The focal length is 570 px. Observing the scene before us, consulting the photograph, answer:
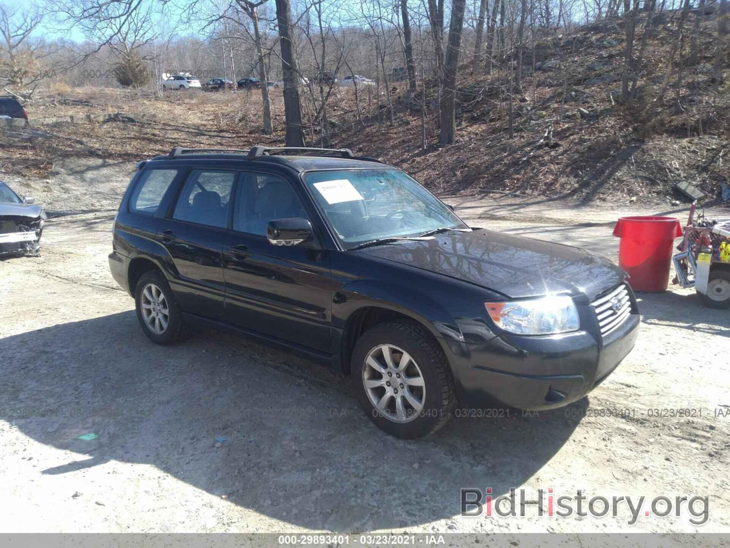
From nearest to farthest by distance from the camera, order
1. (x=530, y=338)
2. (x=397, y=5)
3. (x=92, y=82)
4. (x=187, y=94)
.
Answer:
1. (x=530, y=338)
2. (x=397, y=5)
3. (x=187, y=94)
4. (x=92, y=82)

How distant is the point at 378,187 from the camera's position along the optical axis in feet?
15.2

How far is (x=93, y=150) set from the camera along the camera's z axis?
22.2m

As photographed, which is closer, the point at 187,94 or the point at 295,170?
the point at 295,170

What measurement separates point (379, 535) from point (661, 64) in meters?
22.6

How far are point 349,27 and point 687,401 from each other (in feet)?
63.4

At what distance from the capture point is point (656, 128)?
1622 centimetres

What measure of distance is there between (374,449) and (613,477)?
1.40 meters

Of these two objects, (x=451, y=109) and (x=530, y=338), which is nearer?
(x=530, y=338)

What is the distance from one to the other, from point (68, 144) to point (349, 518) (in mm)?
23351

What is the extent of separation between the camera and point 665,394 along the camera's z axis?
165 inches

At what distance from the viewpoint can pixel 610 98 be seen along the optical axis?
19.6 m

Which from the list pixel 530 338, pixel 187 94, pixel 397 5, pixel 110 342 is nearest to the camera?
pixel 530 338

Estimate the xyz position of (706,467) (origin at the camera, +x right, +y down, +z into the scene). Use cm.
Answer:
(200, 113, 331)

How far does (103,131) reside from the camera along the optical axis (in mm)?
25016

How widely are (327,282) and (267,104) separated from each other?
2602 cm

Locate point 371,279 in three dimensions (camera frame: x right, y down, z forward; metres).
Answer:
(0.04, 0.04, 3.62)

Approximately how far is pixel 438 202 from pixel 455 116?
1923cm

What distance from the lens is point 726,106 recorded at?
620 inches

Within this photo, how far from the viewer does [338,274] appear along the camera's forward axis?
12.4 ft

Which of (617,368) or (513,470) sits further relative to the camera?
(617,368)

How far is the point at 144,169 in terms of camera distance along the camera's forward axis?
5723 mm

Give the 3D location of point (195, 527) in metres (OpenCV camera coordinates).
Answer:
(-0.86, 1.30, 2.89)
